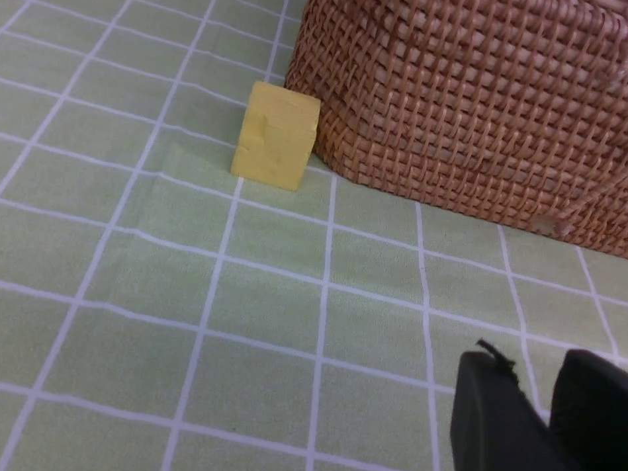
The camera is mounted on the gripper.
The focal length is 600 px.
Question: Which has more distance from the camera: the spot at pixel column 453, row 306 or the spot at pixel column 187, row 335?
Answer: spot at pixel column 453, row 306

Question: Distance of the spot at pixel column 284, row 286 from the lens in millimetres? Number only.
Answer: 249

Question: How far into the scene is the spot at pixel column 145, row 49, counting from the camera in millimetres? Number only.
Answer: 338

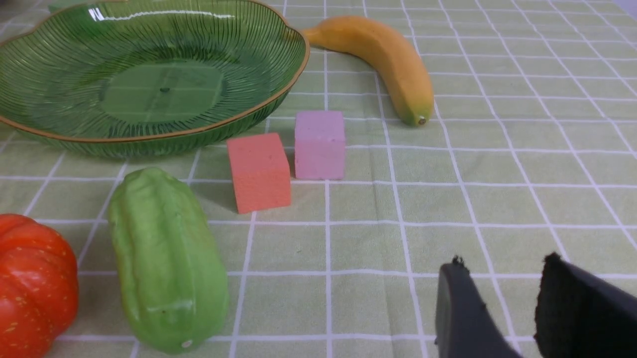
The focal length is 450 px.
Question: Which has more distance from the camera: the spot at pixel column 270, row 30 or the spot at pixel column 128, row 292?
Answer: spot at pixel column 270, row 30

Question: Distance of the spot at pixel column 284, row 326 from the lens in millimetres? Number only.
Answer: 237

Question: How far into the scene is the spot at pixel column 184, row 123, counting from the camera in millimetres? Number only.
Answer: 363

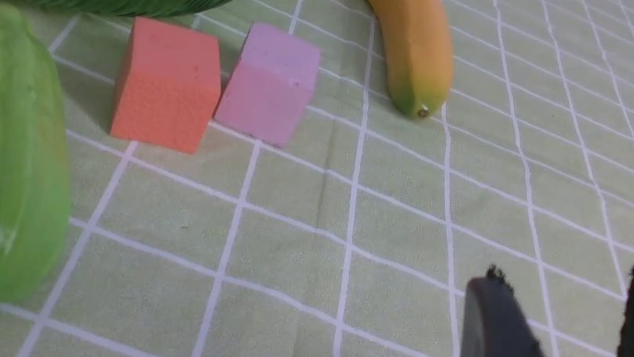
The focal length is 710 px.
Question: Which has more distance from the camera: the spot at pixel column 519, row 282 or the spot at pixel column 454, row 20?
Answer: spot at pixel column 454, row 20

Question: Distance of the spot at pixel column 500, row 35 from the lens in millimetres? Number only.
Answer: 499

Question: How far into the scene is the spot at pixel column 80, row 345, counting from the camera in millimetres? Number only.
Answer: 215

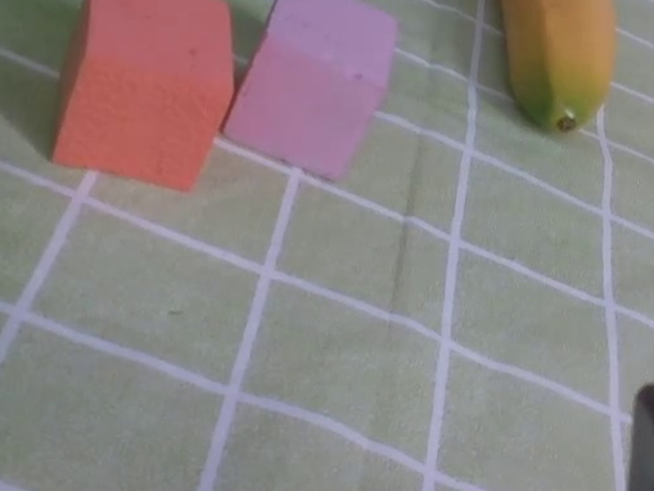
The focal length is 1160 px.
Question: Which has more distance from the camera: the spot at pixel column 569, row 106 or the spot at pixel column 474, row 303?
Answer: spot at pixel column 569, row 106

Question: Distance of the spot at pixel column 261, row 274 from the lens in millimetres? Number only.
Answer: 282

Question: How far into the scene is the spot at pixel column 99, row 267, counting from the camera in millimetres? Number only.
Answer: 265

